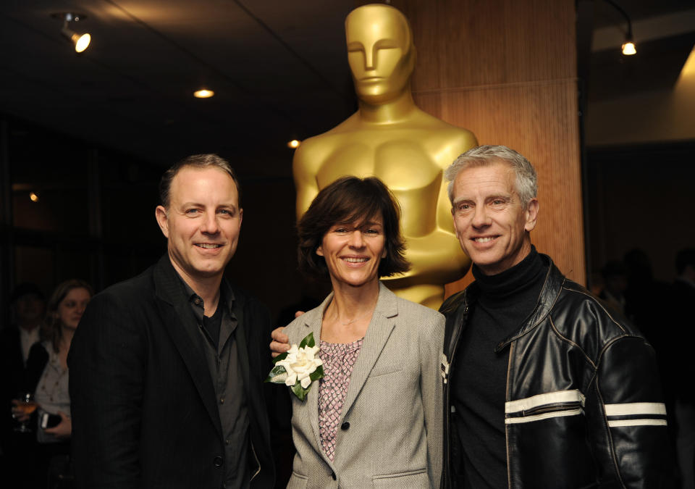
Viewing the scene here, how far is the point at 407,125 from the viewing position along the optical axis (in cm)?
361

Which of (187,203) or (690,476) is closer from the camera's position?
(187,203)

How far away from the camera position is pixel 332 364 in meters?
2.43

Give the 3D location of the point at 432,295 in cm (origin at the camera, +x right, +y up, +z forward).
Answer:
(38, -22, 339)

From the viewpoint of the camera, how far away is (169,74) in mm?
6879

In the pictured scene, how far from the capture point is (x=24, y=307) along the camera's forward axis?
5844 mm

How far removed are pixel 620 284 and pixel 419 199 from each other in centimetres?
493

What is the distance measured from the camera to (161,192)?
2531mm

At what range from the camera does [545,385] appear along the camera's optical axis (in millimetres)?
2014

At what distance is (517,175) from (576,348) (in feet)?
1.76

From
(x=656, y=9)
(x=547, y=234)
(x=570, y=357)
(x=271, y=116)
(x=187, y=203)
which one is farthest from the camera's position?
(x=271, y=116)

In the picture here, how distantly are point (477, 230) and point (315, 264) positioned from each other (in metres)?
0.72

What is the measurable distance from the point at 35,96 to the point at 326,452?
646 cm

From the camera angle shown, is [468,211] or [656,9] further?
[656,9]

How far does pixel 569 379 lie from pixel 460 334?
38cm

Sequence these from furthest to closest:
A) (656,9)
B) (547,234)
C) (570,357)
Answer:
(656,9) → (547,234) → (570,357)

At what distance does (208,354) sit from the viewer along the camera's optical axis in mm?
2357

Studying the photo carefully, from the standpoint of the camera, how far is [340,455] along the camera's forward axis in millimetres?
2266

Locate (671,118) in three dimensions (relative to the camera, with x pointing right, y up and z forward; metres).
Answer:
(4.00, 1.55, 9.48)

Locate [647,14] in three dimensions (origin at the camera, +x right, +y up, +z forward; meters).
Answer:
(2.68, 2.06, 6.86)

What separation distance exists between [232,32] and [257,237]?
7.50 metres

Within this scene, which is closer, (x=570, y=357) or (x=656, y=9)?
(x=570, y=357)

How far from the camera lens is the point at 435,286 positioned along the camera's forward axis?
11.1ft
